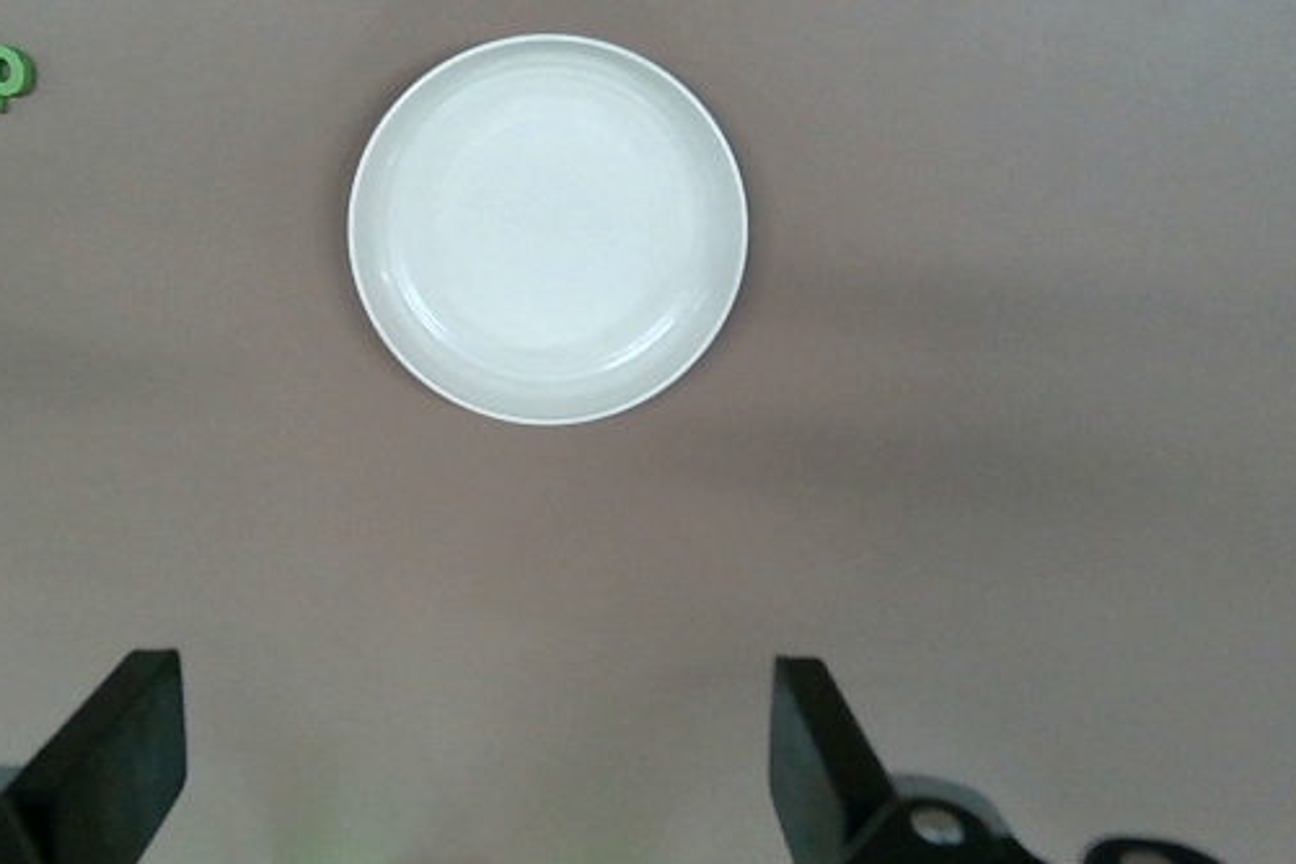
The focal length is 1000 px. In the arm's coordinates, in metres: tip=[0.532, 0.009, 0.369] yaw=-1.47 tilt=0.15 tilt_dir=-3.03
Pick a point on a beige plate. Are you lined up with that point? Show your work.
Beige plate: pixel (547, 228)
Where the gripper would land: (522, 243)
Gap right in the picture ≈ 0.013 m
Gap up in the picture ≈ 0.008 m
Picture right, in the arm's axes = (cos(yaw), sin(yaw)) = (cos(-1.47), sin(-1.47)) = (0.101, -0.995)
Picture up, in the arm's axes = (-sin(yaw), cos(yaw)) = (0.995, 0.101)
Move = gap right · picture right + gap up · picture up = 0.013 · (0.101, -0.995) + 0.008 · (0.995, 0.101) = (0.009, -0.012) m
Target = tip + move = (0.532, 0.009) + (0.009, -0.012) = (0.541, -0.003) m
Distance to move = √(0.009² + (-0.012)²) = 0.015 m
Lined up (within 0.02 m)? 0.015 < 0.02, so yes
